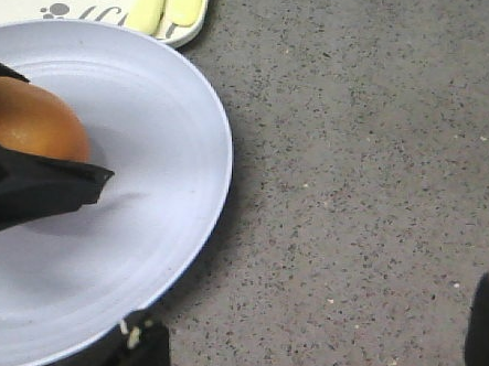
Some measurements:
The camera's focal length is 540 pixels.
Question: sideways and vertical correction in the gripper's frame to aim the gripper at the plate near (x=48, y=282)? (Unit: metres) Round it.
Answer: 0.14 metres to the left / 0.07 metres down

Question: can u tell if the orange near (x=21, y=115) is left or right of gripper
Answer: left

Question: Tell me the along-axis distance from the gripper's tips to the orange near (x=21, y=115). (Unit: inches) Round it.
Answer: approx. 6 inches

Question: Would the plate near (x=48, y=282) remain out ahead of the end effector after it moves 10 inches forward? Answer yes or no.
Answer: no

